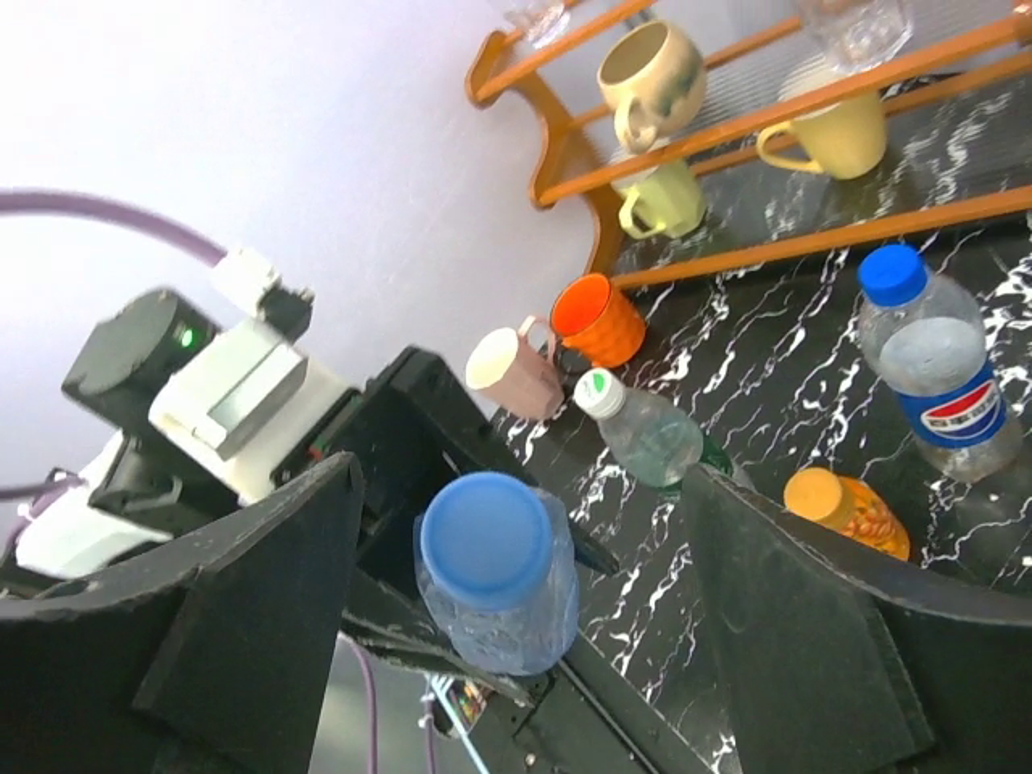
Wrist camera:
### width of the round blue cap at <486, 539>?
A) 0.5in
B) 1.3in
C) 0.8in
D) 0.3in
B) 1.3in

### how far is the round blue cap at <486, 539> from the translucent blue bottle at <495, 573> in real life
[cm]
0.9cm

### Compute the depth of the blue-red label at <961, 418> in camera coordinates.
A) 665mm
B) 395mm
B) 395mm

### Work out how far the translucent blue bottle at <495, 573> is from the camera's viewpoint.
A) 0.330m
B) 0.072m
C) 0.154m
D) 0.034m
C) 0.154m

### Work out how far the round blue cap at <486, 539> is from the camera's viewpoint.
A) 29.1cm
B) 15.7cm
B) 15.7cm

